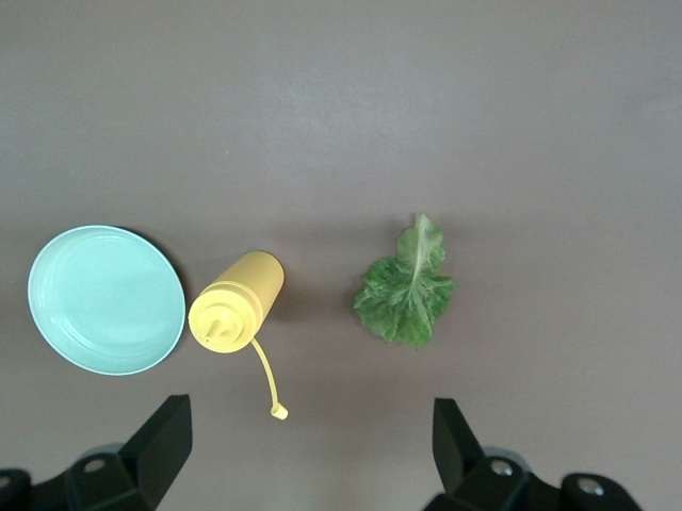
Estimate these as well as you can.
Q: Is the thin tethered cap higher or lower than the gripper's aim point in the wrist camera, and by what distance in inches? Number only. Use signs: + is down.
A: +3
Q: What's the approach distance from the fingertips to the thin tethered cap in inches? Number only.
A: 6
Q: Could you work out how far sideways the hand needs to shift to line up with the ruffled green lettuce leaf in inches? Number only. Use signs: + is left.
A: -4
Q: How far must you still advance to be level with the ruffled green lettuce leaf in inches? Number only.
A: 14
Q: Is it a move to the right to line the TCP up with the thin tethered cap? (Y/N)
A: N
